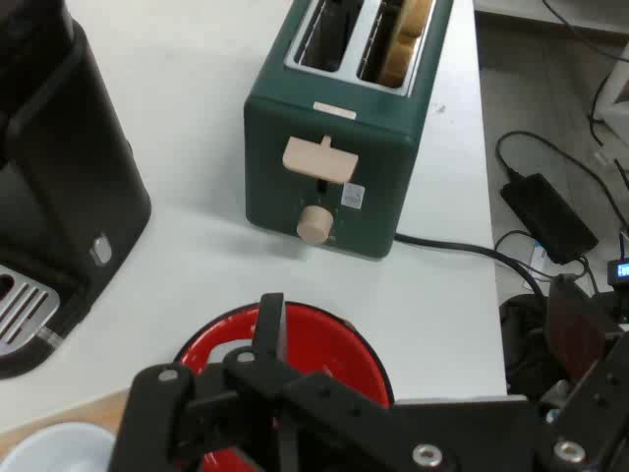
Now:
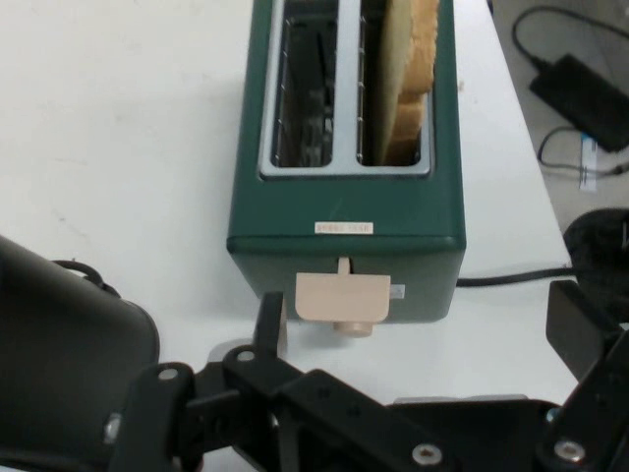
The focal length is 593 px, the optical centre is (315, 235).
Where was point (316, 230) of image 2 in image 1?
[314, 107]
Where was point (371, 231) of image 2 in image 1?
[353, 118]
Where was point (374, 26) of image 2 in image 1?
[391, 16]
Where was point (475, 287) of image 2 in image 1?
[413, 244]
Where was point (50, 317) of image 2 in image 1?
[95, 113]
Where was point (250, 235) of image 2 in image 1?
[265, 97]
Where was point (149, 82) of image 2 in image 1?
[199, 39]
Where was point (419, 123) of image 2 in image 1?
[407, 62]
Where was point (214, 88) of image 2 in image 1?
[249, 58]
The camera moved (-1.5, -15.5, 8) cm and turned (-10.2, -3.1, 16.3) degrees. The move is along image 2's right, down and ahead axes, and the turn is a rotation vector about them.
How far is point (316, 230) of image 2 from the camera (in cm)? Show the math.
Same point in image 1: (314, 107)
Lens distortion: small
Corrected for the turn = (314, 107) rotated by (10.2, 3.1, -16.3) degrees = (293, -6)
Parallax in y = -6 - 230 = -236 px
Pixels from centre = -6 - 235 = -241 px
Depth = (focal length × move down - pixels from centre × move ahead) / parallax = (593 × (-15.5) - (-241) × 8) / (-236) = (-9191.5 - (-1928)) / (-236) = -7263.5 / (-236) = 30.8 cm
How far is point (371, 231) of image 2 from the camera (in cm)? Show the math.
Same point in image 1: (353, 118)
Lens distortion: small
Corrected for the turn = (353, 118) rotated by (10.2, 3.1, -16.3) degrees = (336, -7)
Parallax in y = -7 - 231 = -238 px
Pixels from centre = -7 - 235 = -242 px
Depth = (focal length × move down - pixels from centre × move ahead) / parallax = (593 × (-15.5) - (-242) × 8) / (-238) = (-9191.5 - (-1936)) / (-238) = -7255.5 / (-238) = 30.5 cm
